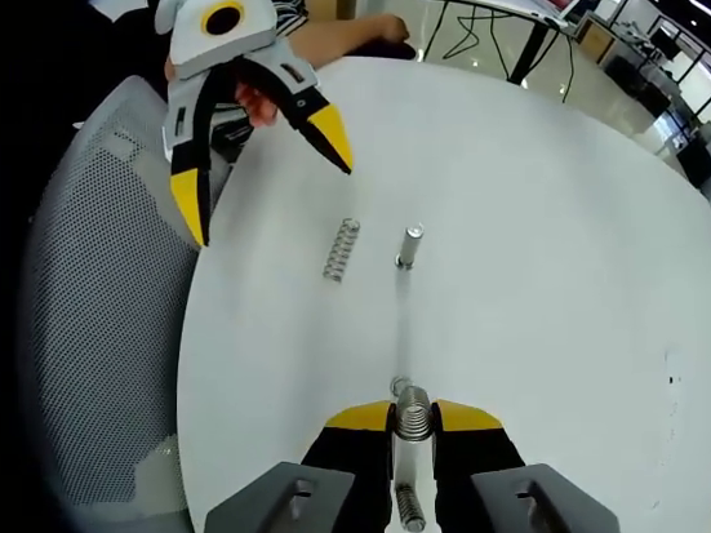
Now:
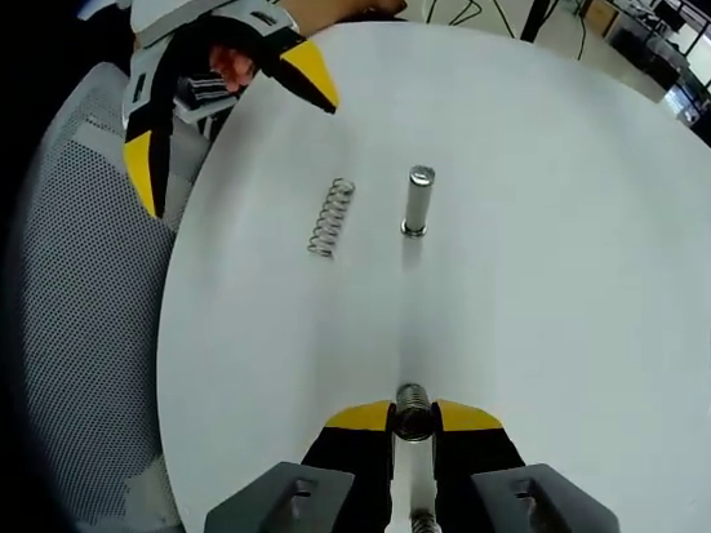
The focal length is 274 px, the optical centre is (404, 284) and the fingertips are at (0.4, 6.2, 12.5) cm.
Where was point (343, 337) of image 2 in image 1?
[349, 346]
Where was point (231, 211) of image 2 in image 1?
[252, 237]
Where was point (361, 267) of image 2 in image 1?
[364, 291]
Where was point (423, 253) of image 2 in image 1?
[414, 282]
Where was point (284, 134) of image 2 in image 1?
[298, 170]
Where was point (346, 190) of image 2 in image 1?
[353, 227]
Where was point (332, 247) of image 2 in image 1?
[341, 273]
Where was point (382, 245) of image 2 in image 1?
[381, 275]
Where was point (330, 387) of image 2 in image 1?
[332, 392]
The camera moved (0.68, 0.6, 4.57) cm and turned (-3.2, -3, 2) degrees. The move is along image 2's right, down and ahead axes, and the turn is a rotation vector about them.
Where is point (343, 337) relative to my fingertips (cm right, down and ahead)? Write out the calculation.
Match in image 1: (349, 346)
Lens distortion: small
With the camera's turn undone = (349, 346) rotated by (3.2, 3, -2) degrees = (366, 331)
Shift in x = 366 - 343 = 23 px
Pixels from centre = 366 - 404 = -38 px
Depth = (focal length * move right - pixels from centre * move ahead) / shift = (274 * 0.68 - (-38) * 4.57) / 23 = (186.32 - (-173.66)) / 23 = 359.98 / 23 = 15.7 cm
Right of the camera = (x - centre x) * depth / focal length = (343 - 404) * 15.7 / 274 = -3.5 cm
Down from the camera = (y - centre y) * depth / focal length = (337 - 284) * 15.7 / 274 = 3.0 cm
From the fingertips = (right, down, depth) - fingertips = (-3.5, 3.0, 15.7) - (0.4, 6.2, 12.5) = (-3.9, -3.2, 3.2) cm
Between the fingers? no
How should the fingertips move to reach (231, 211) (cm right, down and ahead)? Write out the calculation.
Match in image 1: (252, 237)
Lens distortion: too large to triangulate
Depth ~ 17.4 cm
Right of the camera ~ -13.2 cm
Down from the camera ~ -5.7 cm
From the fingertips = (right, down, depth) - fingertips = (-13.2, -5.7, 17.4) - (0.4, 6.2, 12.5) = (-13.6, -11.9, 4.9) cm
Between the fingers? no
